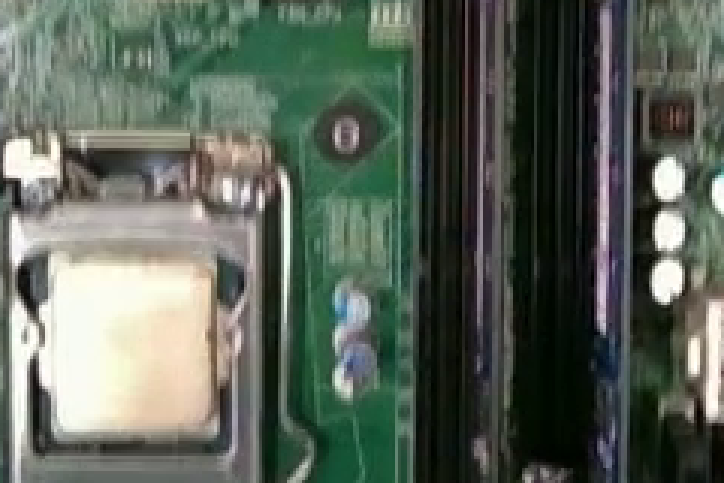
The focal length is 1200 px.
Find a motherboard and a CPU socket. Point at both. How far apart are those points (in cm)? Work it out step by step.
Motherboard: at (19, 270), depth ≈ 21.2 cm
CPU socket: at (140, 224), depth ≈ 21.3 cm
Difference in the image plane ≈ 2.3 cm
Depth difference = 21.3 − 21.2 = 0.1 cm
Distance = √(difference in the image plane² + depth difference²) = √(2.3² + 0.1²) = 2.3 cm
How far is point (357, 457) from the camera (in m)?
0.220
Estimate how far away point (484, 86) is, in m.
0.215
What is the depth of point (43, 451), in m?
0.214
